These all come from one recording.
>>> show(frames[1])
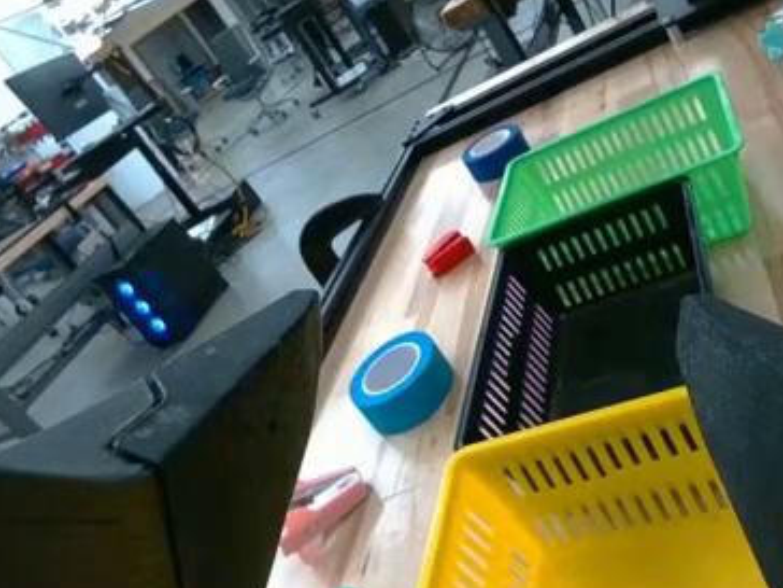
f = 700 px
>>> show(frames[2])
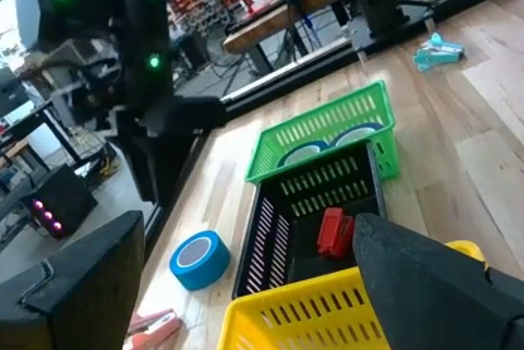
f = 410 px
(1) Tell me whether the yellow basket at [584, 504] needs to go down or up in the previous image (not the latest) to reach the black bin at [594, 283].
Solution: Up
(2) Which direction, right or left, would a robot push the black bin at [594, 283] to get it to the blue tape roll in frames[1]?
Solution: Left
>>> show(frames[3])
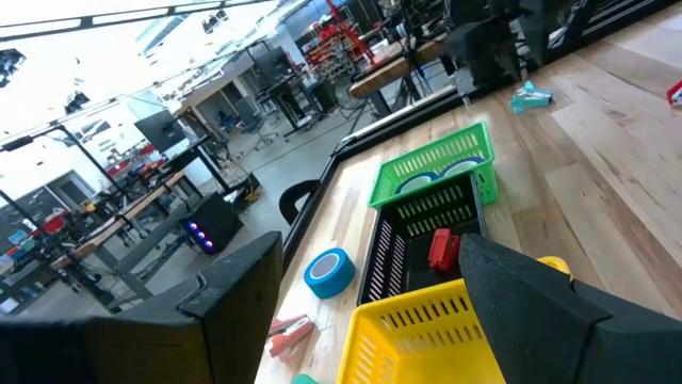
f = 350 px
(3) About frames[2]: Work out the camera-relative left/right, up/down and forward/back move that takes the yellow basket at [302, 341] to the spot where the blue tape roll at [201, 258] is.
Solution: Left by 0.073 m, up by 0.026 m, forward by 0.136 m
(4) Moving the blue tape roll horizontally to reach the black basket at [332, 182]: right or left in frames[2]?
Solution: Right
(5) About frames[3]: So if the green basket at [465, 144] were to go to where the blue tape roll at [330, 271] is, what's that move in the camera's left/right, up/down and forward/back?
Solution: Left by 0.175 m, down by 0.157 m, back by 0.044 m
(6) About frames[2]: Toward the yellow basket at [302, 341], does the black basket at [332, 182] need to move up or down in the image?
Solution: Down
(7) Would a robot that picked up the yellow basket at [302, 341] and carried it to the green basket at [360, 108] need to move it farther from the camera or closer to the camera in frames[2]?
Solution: Farther
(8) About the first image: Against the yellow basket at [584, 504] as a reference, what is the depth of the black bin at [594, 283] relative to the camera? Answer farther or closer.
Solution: Farther
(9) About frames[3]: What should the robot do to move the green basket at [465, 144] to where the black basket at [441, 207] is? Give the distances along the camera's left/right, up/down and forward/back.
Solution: Left by 0.051 m, down by 0.080 m, back by 0.069 m
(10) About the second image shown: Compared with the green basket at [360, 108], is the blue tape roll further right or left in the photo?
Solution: Left
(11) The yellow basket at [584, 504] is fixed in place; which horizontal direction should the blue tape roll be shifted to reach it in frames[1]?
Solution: Right
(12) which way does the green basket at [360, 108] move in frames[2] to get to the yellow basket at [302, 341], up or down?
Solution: Down
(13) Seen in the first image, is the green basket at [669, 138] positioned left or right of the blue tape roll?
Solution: Right
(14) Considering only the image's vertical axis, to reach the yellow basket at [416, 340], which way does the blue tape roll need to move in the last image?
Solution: Down
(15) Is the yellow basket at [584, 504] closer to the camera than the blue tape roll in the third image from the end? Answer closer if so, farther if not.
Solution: Closer
